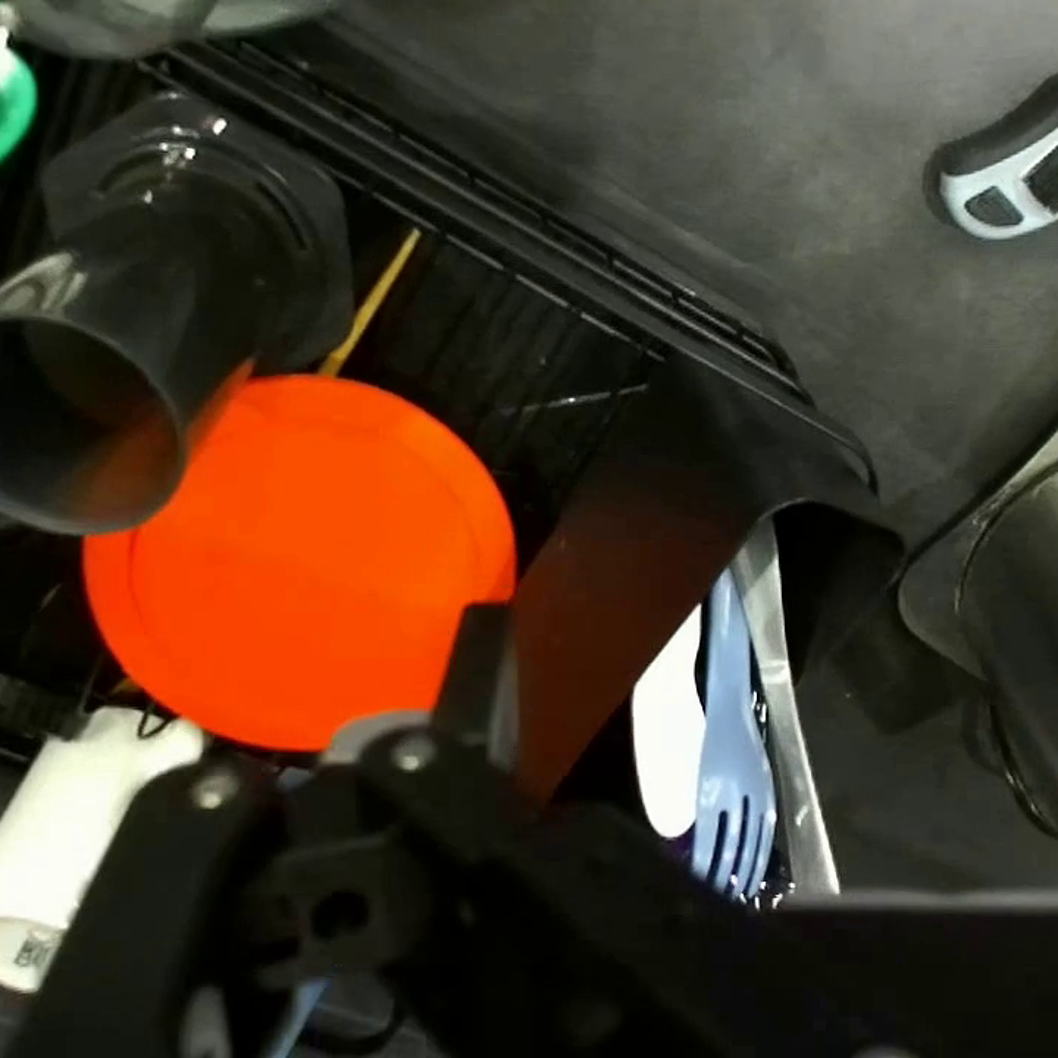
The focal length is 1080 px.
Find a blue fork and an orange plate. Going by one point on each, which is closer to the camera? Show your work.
Blue fork: pixel (735, 825), depth ≈ 31.9 cm
Orange plate: pixel (284, 592), depth ≈ 41.0 cm
Comparison: 31.9 < 41.0
Closer to the camera: blue fork
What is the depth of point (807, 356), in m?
0.44
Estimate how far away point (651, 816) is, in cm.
31.1
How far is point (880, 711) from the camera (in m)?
0.55
